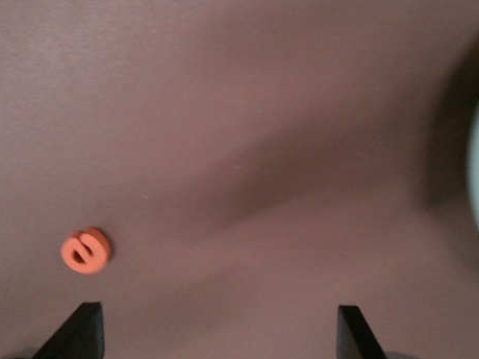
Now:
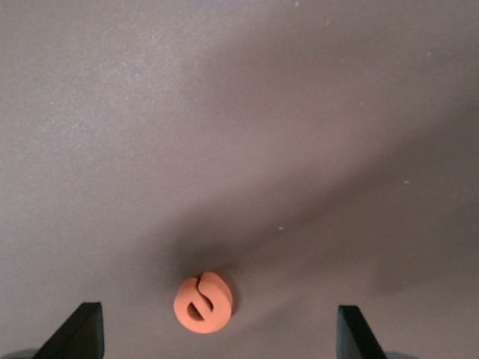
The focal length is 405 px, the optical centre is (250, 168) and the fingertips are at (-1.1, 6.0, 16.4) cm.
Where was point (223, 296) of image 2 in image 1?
[101, 246]
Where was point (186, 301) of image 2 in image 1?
[71, 248]
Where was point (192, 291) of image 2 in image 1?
[76, 241]
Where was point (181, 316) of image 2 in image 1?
[67, 260]
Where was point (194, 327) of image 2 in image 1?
[78, 268]
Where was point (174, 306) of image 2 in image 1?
[61, 251]
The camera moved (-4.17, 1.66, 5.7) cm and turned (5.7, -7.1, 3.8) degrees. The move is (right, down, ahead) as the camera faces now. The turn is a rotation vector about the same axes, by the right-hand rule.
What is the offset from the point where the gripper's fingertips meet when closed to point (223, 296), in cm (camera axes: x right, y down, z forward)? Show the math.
Match in image 1: (101, 246)
Lens distortion: small
Corrected for the turn = (101, 246) rotated by (-5.7, 7.1, -3.8) degrees = (159, 293)
Shift in x = 159 - 223 = -64 px
Pixels from centre = 159 - 250 = -91 px
Depth = (focal length * move right - pixels from centre * move ahead) / shift = (405 * (-4.17) - (-91) * 5.7) / (-64) = (-1688.85 - (-518.7)) / (-64) = -1170.15 / (-64) = 18.3 cm
Right of the camera = (x - centre x) * depth / focal length = (223 - 250) * 18.3 / 405 = -1.2 cm
Down from the camera = (y - centre y) * depth / focal length = (296 - 168) * 18.3 / 405 = 5.8 cm
From the fingertips = (right, down, depth) - fingertips = (-1.2, 5.8, 18.3) - (-1.1, 6.0, 16.4) = (-0.1, -0.2, 1.9) cm
If I closed now, would that point be between the fingertips? no
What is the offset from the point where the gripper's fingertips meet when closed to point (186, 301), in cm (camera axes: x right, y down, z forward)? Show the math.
Match in image 1: (71, 248)
Lens distortion: small
Corrected for the turn = (71, 248) rotated by (-5.7, 7.1, -3.8) degrees = (131, 296)
Shift in x = 131 - 186 = -55 px
Pixels from centre = 131 - 250 = -119 px
Depth = (focal length * move right - pixels from centre * move ahead) / shift = (405 * (-4.17) - (-119) * 5.7) / (-55) = (-1688.85 - (-678.3)) / (-55) = -1010.55 / (-55) = 18.4 cm
Right of the camera = (x - centre x) * depth / focal length = (186 - 250) * 18.4 / 405 = -2.9 cm
Down from the camera = (y - centre y) * depth / focal length = (301 - 168) * 18.4 / 405 = 6.0 cm
From the fingertips = (right, down, depth) - fingertips = (-2.9, 6.0, 18.4) - (-1.1, 6.0, 16.4) = (-1.8, 0.0, 2.0) cm
If I closed now, would that point be between the fingertips? no
